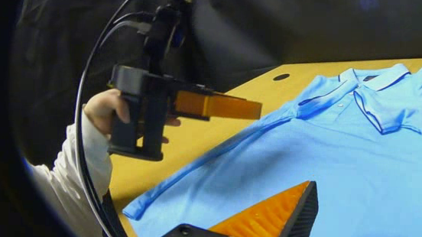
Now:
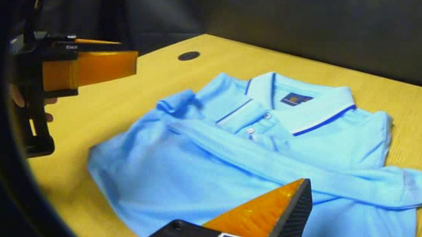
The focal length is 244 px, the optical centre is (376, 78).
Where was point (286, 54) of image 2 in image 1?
[353, 61]
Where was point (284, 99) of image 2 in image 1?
[364, 78]
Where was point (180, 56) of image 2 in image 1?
[274, 78]
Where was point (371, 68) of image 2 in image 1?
[415, 54]
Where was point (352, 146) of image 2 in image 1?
[413, 86]
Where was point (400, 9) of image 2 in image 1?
[421, 10]
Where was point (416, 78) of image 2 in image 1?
out of view
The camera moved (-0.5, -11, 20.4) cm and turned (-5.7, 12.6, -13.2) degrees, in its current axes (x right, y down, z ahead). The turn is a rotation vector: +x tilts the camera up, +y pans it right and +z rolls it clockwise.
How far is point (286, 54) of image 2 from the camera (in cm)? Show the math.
Match in image 1: (353, 61)
Lens distortion: too large to triangulate
Depth by eye ≈ 51.4 cm
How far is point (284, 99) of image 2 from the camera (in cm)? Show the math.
Match in image 1: (364, 78)
Lens distortion: too large to triangulate
Depth by eye ≈ 34.4 cm
